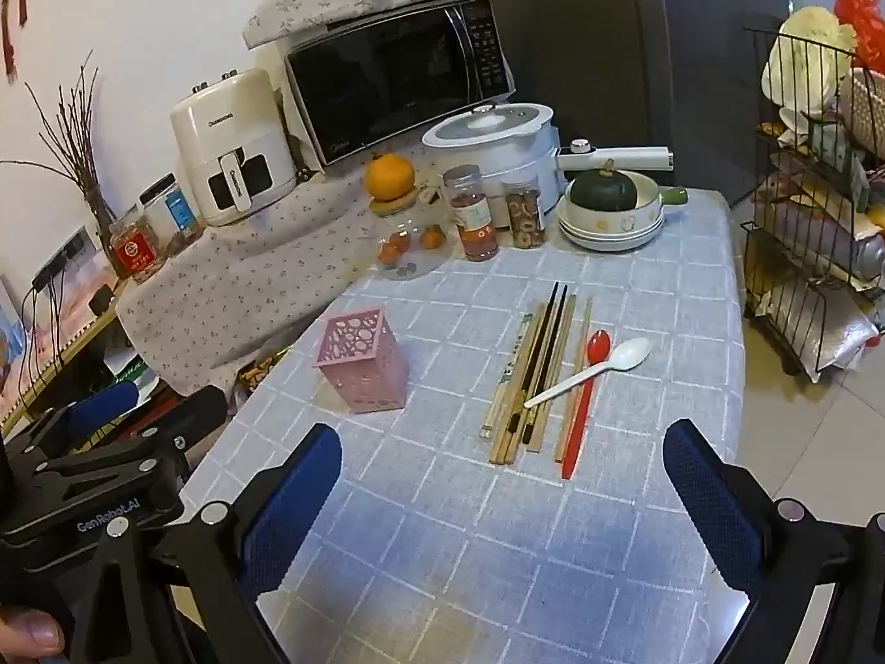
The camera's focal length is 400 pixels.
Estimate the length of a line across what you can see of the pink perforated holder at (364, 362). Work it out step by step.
Actual size ≈ 11.7 cm
Edges: (349, 313), (371, 412)
Apparent size = sqrt((371 - 349)^2 + (412 - 313)^2) = 101 px
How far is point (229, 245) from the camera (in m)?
0.670
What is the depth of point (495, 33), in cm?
71.9
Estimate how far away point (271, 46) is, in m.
0.708
